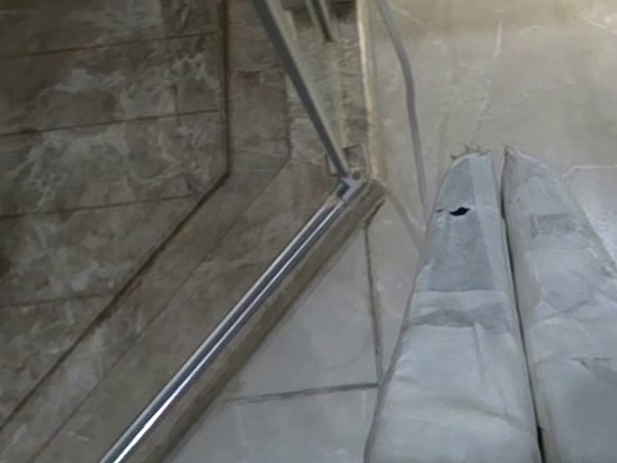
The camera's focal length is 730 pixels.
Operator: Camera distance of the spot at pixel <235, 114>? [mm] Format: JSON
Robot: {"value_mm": 690}
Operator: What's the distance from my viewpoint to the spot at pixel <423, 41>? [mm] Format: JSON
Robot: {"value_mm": 697}
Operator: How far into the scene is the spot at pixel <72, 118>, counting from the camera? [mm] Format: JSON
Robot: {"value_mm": 712}
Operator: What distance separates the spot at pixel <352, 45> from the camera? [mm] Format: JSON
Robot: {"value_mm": 673}
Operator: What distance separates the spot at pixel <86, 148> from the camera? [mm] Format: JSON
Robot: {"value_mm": 702}
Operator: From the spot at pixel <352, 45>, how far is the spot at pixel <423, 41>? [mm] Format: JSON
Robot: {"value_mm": 76}
